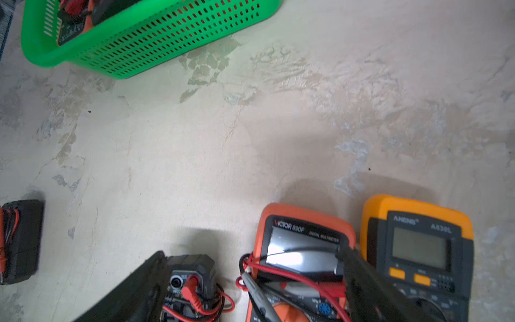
Prompt: Retreating from the basket at pixel (x=158, y=29): gripper down or up in the image?
Response: down

Prompt: How must the orange multimeter at pixel (x=301, y=236) translate in the camera frame (left/right, up/down, forward/back) to arrive where the basket at pixel (x=158, y=29) is?
Response: left: 16.2 centimetres; up: 21.6 centimetres; forward: 7.2 centimetres

Prompt: With the camera as the reference point, is the basket at pixel (x=158, y=29) farther or closer than the black multimeter at pixel (x=417, y=237)?
Response: farther

Prompt: In image coordinates, must the black multimeter at pixel (x=417, y=237) move up or down to reach the basket at pixel (x=158, y=29)?
Response: up

Prompt: In this image, would the black multimeter at pixel (x=417, y=237) be right or left of the orange multimeter at pixel (x=301, y=236)?
Response: right

